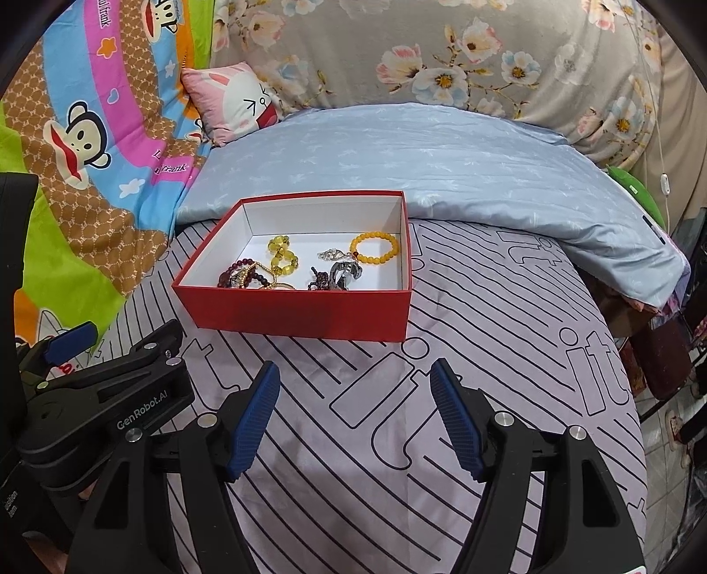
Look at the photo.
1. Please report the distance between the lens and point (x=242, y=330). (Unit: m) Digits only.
0.267
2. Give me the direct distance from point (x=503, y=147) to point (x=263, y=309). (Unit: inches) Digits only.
29.9
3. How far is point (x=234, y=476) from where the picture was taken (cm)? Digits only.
6.0
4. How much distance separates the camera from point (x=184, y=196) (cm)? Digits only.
46.2
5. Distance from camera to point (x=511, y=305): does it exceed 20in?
No.
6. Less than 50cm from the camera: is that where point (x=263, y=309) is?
Yes.
